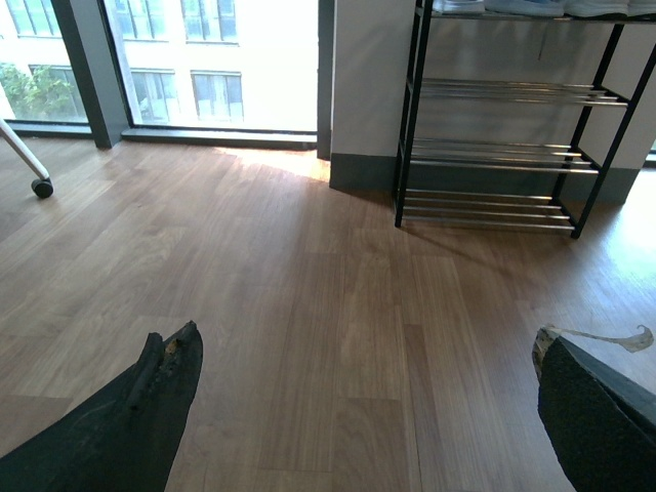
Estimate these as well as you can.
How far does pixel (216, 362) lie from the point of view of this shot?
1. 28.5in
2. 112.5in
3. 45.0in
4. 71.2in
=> 1
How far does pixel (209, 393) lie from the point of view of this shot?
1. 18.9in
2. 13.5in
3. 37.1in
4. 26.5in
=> 4
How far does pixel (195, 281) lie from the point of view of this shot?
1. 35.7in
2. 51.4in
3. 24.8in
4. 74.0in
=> 1
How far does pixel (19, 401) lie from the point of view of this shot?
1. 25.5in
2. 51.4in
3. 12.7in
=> 1
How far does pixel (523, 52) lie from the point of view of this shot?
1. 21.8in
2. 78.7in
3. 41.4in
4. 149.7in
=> 3
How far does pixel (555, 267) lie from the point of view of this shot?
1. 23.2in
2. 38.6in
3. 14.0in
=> 2
